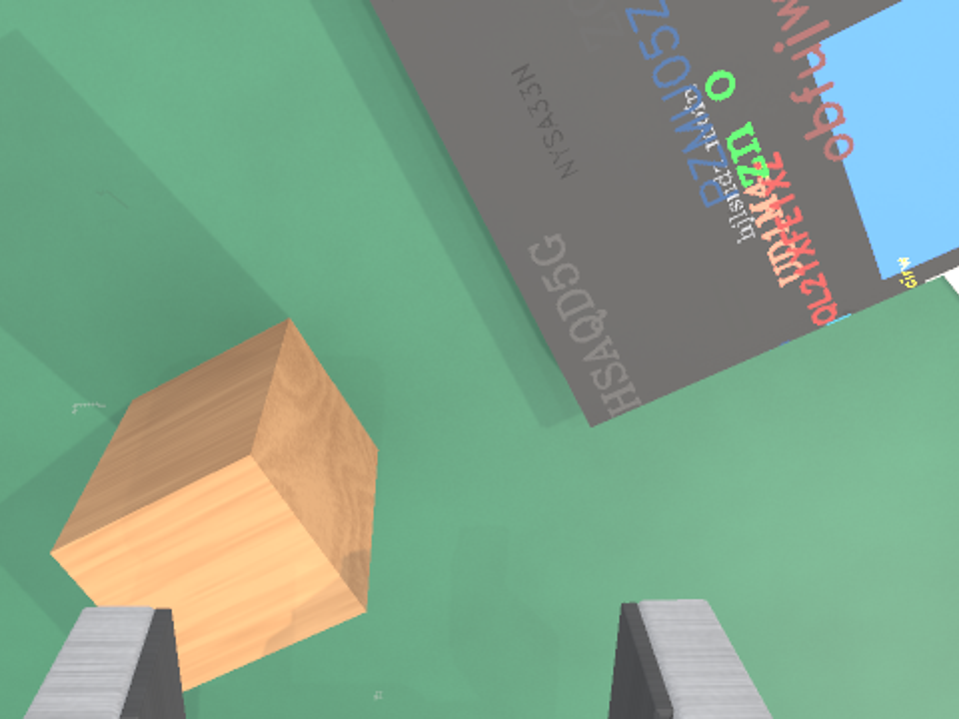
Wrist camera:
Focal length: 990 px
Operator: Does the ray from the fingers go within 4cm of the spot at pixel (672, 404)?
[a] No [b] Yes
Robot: a
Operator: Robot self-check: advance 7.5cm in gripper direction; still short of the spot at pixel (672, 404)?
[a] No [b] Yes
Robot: b
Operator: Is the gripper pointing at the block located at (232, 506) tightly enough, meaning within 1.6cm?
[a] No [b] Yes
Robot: a
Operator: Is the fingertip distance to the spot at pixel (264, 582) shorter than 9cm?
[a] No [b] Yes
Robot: b
